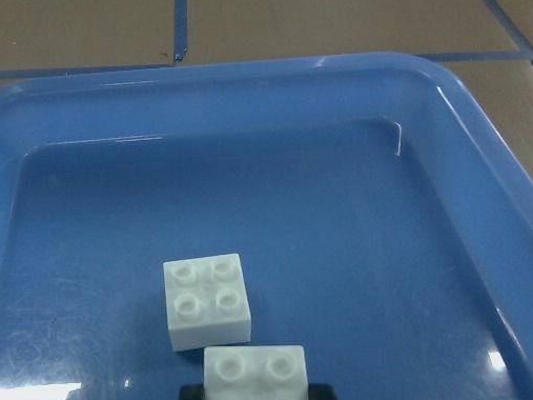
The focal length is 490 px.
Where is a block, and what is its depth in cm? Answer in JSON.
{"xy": [207, 299], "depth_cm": 19.4}
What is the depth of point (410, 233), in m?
0.24
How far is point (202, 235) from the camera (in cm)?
23.9
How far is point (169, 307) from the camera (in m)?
0.19
